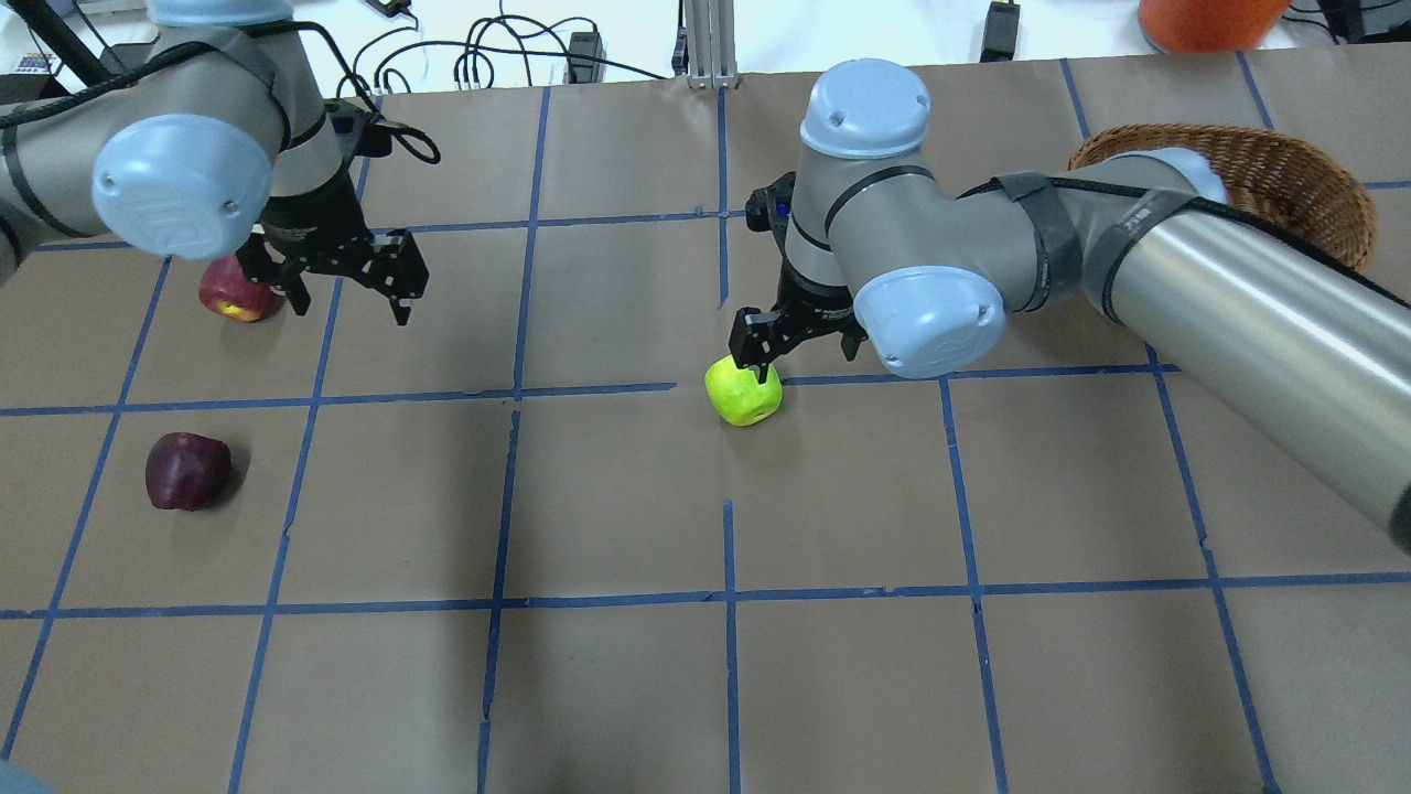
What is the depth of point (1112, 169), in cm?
45.6
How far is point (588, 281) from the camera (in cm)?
95.2
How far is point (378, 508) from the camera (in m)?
0.842
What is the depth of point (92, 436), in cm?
90.3
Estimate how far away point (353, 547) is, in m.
0.828
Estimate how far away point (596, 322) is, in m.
0.925
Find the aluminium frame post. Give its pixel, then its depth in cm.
(711, 64), 103.5 cm
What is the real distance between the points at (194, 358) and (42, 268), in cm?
27.5
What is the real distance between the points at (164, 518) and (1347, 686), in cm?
121.8
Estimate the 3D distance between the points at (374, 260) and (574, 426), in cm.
29.6
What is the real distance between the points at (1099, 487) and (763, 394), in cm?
36.6
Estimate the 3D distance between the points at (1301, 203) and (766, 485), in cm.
72.3
